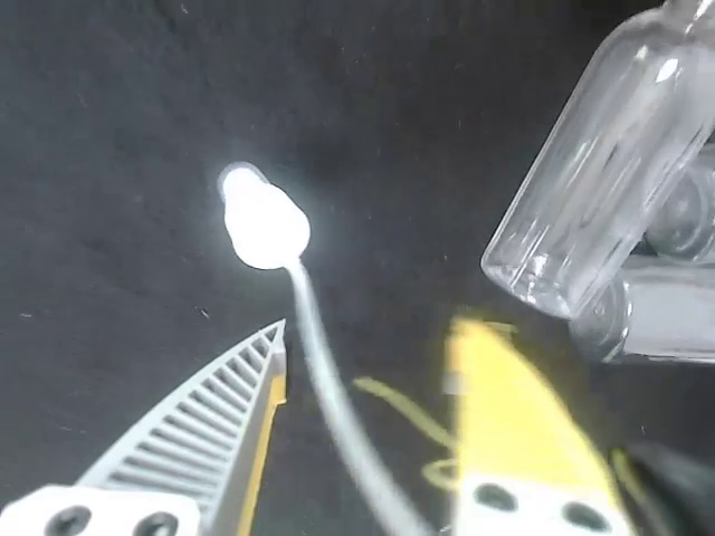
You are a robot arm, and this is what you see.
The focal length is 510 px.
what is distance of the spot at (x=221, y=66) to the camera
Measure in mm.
169 mm.
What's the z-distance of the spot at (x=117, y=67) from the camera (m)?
0.169 m.
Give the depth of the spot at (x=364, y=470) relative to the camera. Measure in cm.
25.1 cm.
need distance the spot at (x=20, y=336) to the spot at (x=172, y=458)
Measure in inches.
6.9 in.
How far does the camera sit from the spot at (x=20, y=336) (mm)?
220 mm.
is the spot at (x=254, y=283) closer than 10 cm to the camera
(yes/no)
No.
